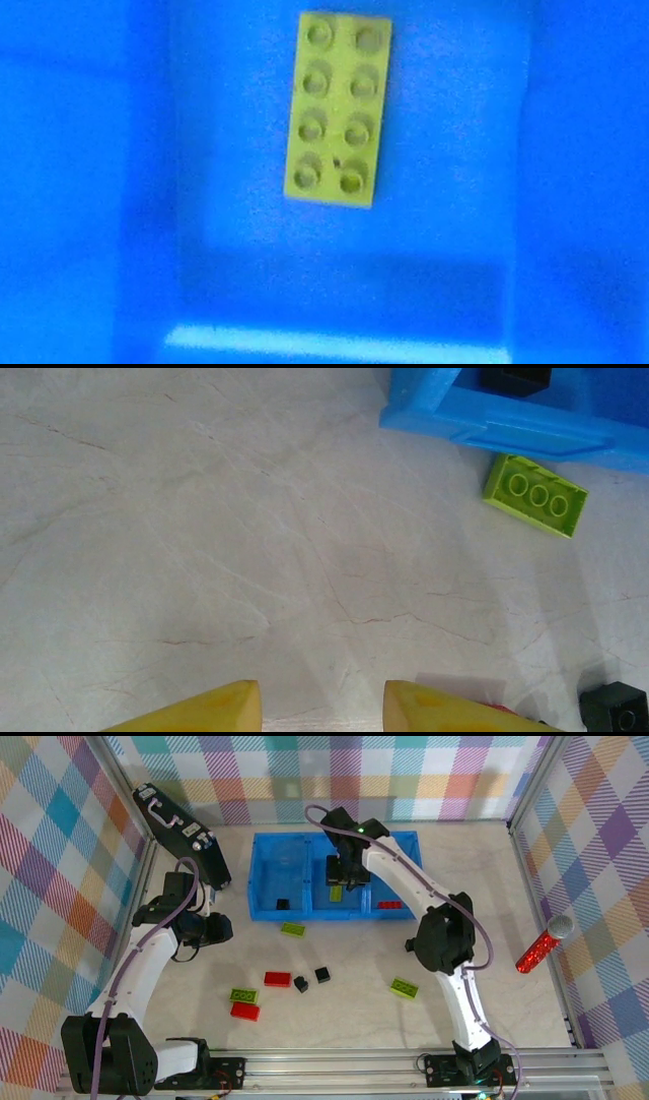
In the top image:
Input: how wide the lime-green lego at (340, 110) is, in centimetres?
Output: Roughly 3.2 centimetres.
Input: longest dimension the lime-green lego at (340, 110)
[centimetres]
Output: It comes to about 6.4 centimetres.
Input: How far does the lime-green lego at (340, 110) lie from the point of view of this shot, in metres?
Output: The camera is 0.195 metres from the lime-green lego at (340, 110).
